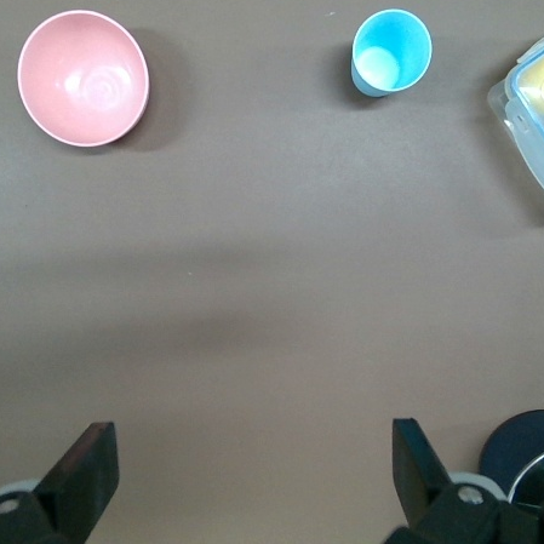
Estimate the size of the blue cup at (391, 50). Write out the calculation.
Physical size: about 8.9 cm
Endpoints: (391, 10), (391, 92)
Apparent size = 92 - 10 = 82 px
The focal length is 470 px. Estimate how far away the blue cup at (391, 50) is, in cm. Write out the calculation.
Distance from the camera = focal length * physical size / apparent size = 470 * 8.9 / 82 = 51.0 cm
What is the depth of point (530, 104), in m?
0.46
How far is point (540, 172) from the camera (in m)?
0.49
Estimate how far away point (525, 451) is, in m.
0.53
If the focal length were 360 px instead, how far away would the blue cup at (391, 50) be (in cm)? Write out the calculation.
Distance from the camera = focal length * physical size / apparent size = 360 * 8.9 / 82 = 39.1 cm
